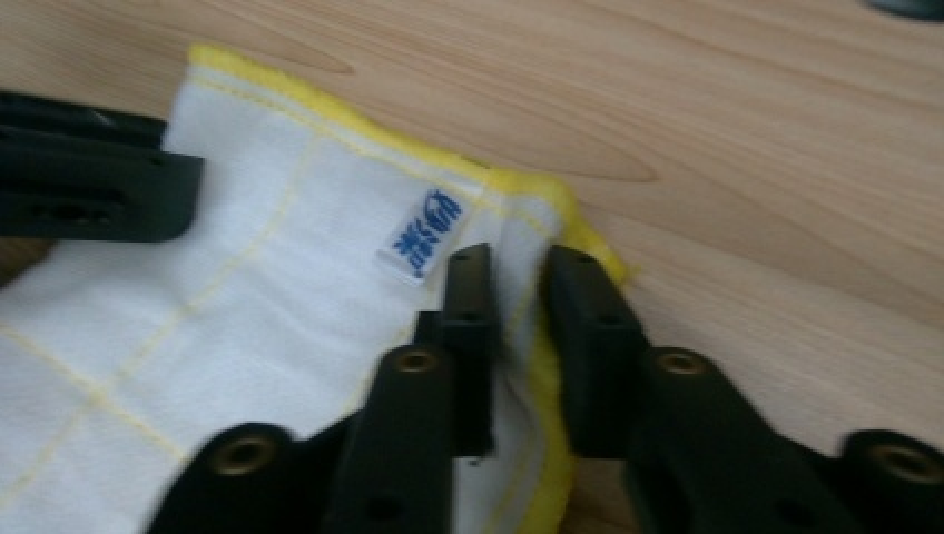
What's the real length of the small blue-printed label at x=410, y=252, longest dimension? No need to be exact. Reply in plain English. Answer: Estimated 2 cm.
Any idea how wide the small blue-printed label at x=410, y=252 is? No need to be exact. Reply in plain English. Answer: I'd estimate 1 cm.
